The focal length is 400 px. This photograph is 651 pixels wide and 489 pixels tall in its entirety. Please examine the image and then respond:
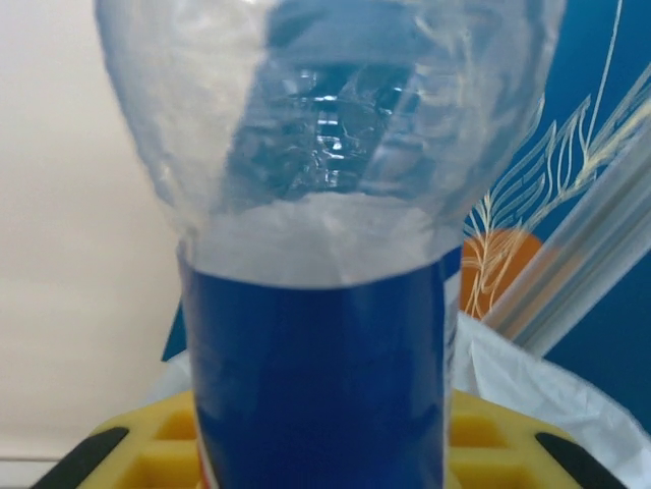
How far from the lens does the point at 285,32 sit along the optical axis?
0.195 m

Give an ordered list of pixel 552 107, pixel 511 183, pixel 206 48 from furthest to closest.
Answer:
pixel 511 183 → pixel 552 107 → pixel 206 48

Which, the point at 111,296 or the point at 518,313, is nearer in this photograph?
the point at 111,296

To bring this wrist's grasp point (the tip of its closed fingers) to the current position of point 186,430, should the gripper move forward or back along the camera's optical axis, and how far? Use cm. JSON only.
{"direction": "back", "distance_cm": 2.2}

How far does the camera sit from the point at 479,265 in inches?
12.28

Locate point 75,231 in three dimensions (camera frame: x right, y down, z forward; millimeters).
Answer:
(-142, -7, 228)

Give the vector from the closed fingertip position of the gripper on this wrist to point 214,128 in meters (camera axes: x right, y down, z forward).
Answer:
(-0.062, -0.097, 0.126)

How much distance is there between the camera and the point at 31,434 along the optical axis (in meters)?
0.315

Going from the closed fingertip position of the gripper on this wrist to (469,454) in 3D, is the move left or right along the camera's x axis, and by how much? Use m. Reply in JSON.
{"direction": "right", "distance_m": 0.020}

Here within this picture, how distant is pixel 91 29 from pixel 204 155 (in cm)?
7.6

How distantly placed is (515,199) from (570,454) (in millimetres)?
252

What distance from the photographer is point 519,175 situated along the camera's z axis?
10.61 inches

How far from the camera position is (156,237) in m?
0.240

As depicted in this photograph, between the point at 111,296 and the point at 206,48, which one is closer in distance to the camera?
the point at 206,48

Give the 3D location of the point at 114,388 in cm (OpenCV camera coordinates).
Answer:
(-16.1, 11.1, 30.6)

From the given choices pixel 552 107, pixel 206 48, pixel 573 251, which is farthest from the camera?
pixel 573 251

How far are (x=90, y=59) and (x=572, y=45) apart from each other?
253mm

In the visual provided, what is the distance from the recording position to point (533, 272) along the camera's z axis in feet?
1.056

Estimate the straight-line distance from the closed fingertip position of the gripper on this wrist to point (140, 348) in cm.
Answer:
24.0

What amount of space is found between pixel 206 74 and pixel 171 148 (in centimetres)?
4.4

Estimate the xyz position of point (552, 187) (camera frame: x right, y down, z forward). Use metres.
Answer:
(0.163, -0.040, 0.282)

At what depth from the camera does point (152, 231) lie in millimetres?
238

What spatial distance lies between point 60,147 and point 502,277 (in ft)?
1.040

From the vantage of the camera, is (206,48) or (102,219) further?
(102,219)

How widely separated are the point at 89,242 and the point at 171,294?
0.060m

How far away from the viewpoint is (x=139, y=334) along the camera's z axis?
0.281 metres

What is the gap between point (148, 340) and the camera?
285 millimetres
